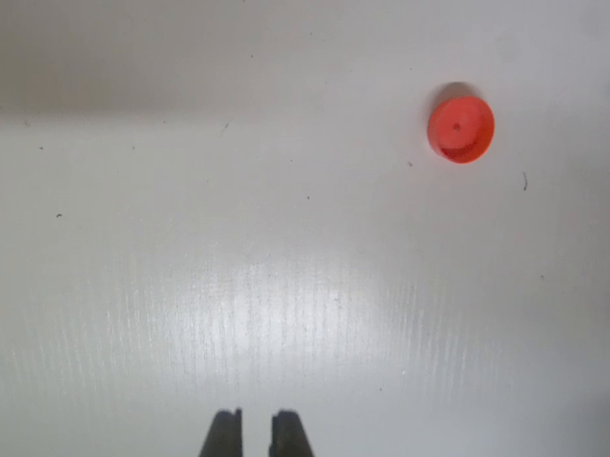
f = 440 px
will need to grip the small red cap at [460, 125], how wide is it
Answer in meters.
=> 0.028 meters.
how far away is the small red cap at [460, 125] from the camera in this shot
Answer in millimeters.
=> 189 millimeters.
